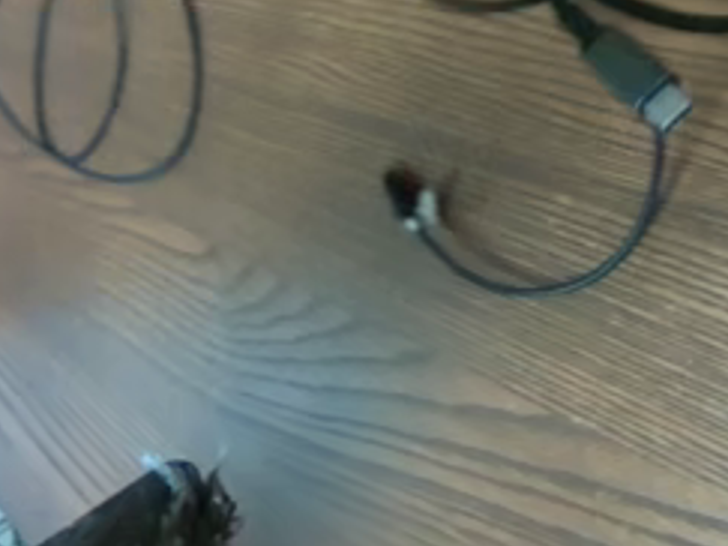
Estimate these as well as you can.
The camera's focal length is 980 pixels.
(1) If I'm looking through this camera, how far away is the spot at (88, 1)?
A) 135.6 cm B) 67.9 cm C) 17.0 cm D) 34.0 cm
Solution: B)
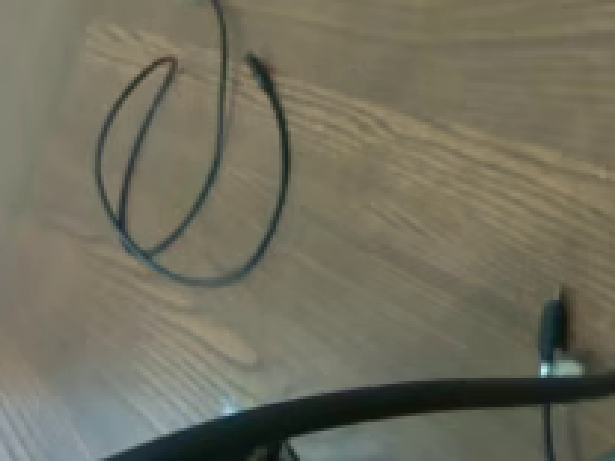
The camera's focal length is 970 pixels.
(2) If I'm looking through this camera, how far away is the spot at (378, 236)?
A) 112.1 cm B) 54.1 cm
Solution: B)
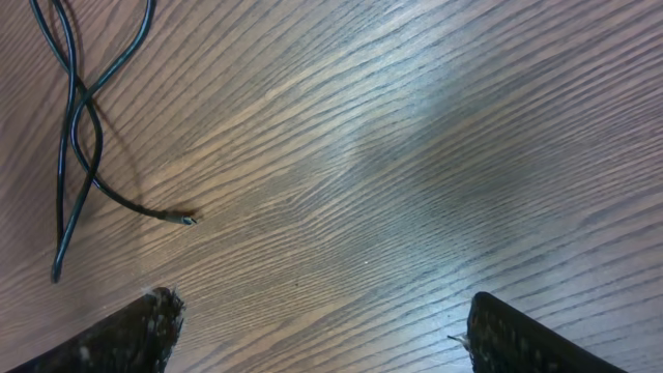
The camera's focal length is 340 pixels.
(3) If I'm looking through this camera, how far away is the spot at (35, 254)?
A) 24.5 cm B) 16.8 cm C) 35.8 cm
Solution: C)
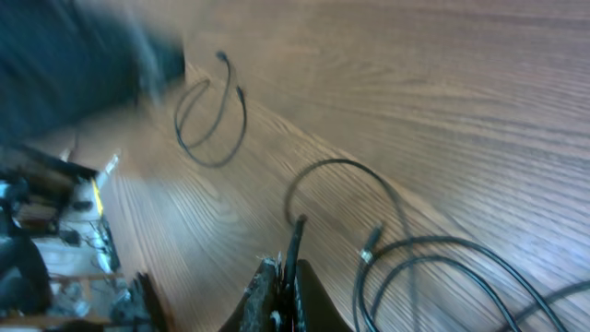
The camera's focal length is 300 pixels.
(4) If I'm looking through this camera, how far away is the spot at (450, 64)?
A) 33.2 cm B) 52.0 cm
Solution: A)
